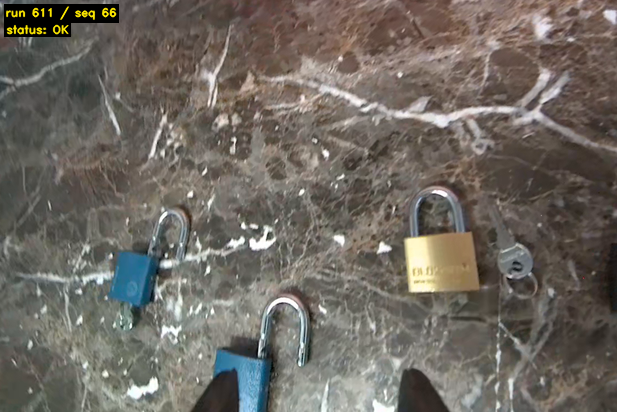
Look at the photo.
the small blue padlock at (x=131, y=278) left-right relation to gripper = left
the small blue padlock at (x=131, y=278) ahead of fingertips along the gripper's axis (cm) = 16.2
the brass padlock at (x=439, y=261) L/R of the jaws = right
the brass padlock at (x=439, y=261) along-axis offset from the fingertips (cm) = 9.2
